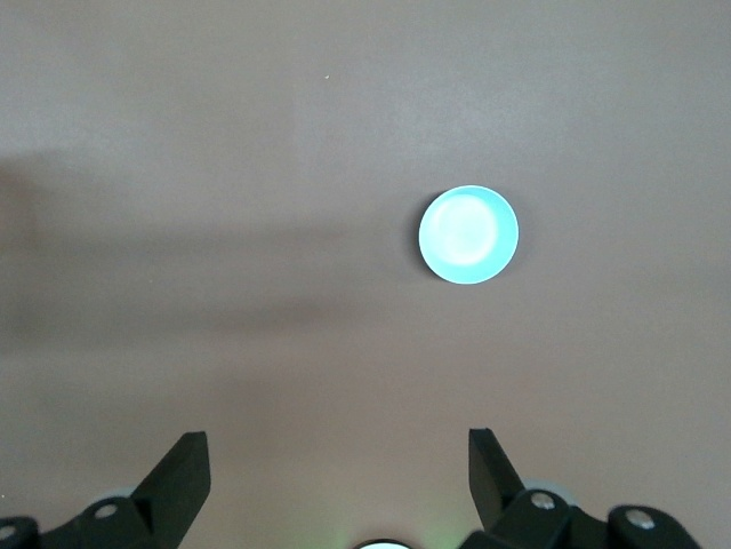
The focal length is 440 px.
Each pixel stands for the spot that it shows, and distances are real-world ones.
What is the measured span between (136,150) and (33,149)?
133 millimetres

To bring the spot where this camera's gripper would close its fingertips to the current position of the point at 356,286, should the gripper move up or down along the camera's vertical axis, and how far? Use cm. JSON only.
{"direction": "up", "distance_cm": 4.6}

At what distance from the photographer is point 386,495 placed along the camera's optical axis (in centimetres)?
67.7

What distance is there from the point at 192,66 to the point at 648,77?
1.802 ft

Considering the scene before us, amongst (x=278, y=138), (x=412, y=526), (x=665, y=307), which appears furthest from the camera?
(x=412, y=526)

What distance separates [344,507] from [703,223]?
0.645m

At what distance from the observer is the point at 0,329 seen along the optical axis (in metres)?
0.622

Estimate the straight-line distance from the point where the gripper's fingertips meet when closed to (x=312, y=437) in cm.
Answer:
52.8

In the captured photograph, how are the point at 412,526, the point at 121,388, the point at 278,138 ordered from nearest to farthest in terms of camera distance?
the point at 278,138, the point at 121,388, the point at 412,526

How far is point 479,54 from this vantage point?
52.3cm

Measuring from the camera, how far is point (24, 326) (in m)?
0.621

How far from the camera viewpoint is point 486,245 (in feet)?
1.902

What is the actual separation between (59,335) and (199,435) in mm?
603

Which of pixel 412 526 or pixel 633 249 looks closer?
pixel 633 249

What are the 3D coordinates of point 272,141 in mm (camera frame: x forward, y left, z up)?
(552, 120, 169)

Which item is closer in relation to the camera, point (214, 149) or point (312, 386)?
point (214, 149)

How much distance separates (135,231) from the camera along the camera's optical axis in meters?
0.585

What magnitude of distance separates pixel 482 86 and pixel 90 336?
62.6cm

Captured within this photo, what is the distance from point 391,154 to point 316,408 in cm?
37.0

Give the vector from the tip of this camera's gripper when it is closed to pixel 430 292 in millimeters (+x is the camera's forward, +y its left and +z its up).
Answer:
(432, -94, 38)

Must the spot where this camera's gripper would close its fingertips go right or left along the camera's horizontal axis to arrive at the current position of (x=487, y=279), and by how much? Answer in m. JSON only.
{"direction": "right", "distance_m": 0.165}

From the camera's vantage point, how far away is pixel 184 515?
0.130m

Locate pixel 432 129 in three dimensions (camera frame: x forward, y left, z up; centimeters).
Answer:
(54.6, -7.9, 18.1)

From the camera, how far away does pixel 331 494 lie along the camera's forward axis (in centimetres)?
67.9

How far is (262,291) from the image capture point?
601 millimetres

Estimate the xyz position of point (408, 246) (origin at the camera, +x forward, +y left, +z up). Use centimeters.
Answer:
(58.2, -5.2, 3.9)
